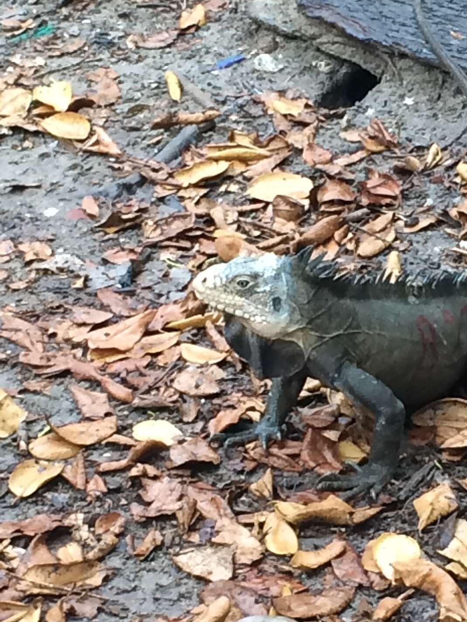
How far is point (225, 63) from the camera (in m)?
5.684
